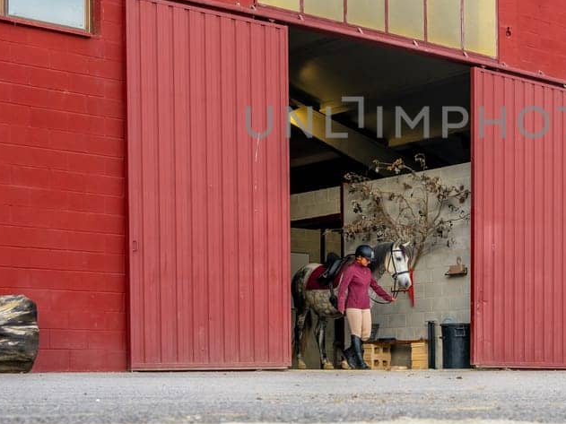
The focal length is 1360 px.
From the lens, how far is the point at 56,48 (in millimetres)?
13154

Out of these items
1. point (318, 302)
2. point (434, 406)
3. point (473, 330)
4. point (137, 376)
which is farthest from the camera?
point (318, 302)

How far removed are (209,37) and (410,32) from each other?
116 inches

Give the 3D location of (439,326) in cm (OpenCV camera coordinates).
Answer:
(203, 150, 1773)

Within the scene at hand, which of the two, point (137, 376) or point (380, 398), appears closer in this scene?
point (380, 398)

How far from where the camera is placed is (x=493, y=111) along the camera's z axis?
1676cm

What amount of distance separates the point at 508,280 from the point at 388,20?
11.8 ft

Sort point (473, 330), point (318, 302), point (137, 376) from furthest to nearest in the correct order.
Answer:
point (318, 302) > point (473, 330) > point (137, 376)

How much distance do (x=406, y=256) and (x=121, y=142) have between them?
6.01m

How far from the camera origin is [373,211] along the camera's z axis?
19.9 metres

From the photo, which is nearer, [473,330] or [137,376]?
[137,376]

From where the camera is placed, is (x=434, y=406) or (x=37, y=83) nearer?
(x=434, y=406)

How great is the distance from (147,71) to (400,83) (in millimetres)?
5997

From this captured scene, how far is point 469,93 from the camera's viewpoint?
1774 cm

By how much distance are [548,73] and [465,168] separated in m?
1.67

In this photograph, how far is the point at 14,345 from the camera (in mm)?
11550

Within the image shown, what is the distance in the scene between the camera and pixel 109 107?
13.5 metres

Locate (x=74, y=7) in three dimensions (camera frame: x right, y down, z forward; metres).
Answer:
(-2.01, -1.99, 13.46)

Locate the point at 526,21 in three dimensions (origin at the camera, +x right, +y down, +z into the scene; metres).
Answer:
(3.17, -2.47, 17.41)

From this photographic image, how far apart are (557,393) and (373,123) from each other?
474 inches

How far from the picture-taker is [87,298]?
43.2ft

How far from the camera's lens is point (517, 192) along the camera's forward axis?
16.9 metres

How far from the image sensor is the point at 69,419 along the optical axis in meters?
5.92
